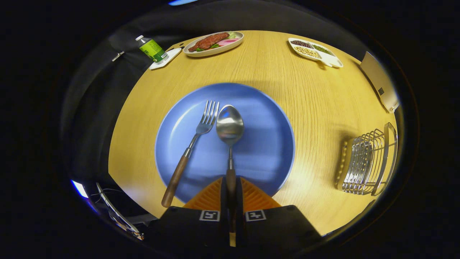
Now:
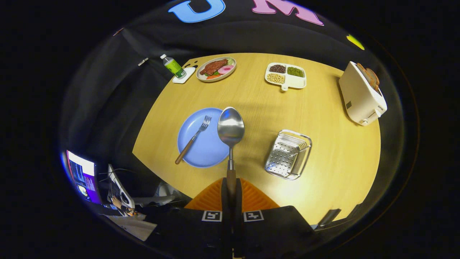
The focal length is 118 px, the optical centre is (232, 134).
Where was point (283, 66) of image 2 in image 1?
[305, 42]
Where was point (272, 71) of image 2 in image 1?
[298, 44]
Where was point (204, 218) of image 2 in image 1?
on the gripper
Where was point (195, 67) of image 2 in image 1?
[181, 47]
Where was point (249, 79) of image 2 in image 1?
[269, 50]
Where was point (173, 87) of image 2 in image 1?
[151, 74]
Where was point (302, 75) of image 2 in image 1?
[331, 54]
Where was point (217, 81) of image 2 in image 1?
[219, 54]
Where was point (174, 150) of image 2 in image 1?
[158, 177]
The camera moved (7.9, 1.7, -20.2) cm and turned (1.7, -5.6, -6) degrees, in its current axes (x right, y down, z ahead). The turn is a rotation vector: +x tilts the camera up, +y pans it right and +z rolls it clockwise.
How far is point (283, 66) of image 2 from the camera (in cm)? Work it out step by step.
Match in image 1: (305, 42)
Lens distortion: too large to triangulate
Depth by eye: about 38.6 cm
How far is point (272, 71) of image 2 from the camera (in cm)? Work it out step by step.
Match in image 1: (298, 44)
Lens distortion: too large to triangulate
Depth by eye: about 39.0 cm
